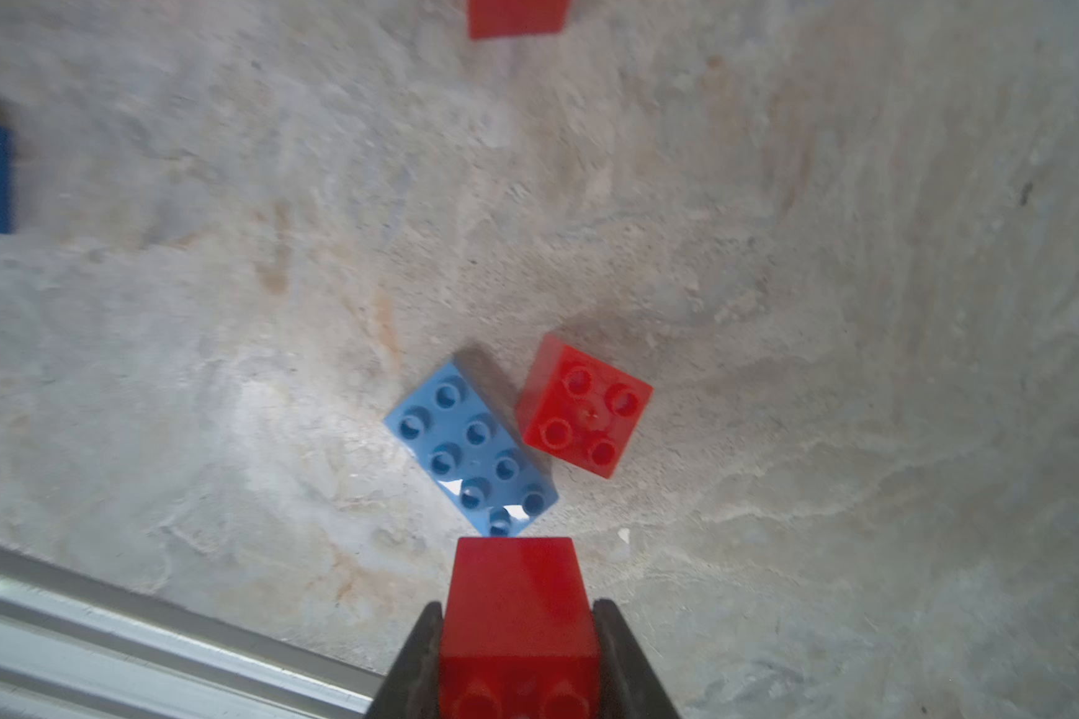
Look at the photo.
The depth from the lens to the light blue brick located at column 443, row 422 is 14.6 centimeters.
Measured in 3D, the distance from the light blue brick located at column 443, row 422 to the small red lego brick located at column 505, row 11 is 12.3 centimeters.
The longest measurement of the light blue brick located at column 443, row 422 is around 6.0 centimeters.
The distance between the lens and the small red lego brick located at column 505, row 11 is 12.8 centimeters.
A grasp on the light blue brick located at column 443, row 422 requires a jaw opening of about 3.1 centimeters.
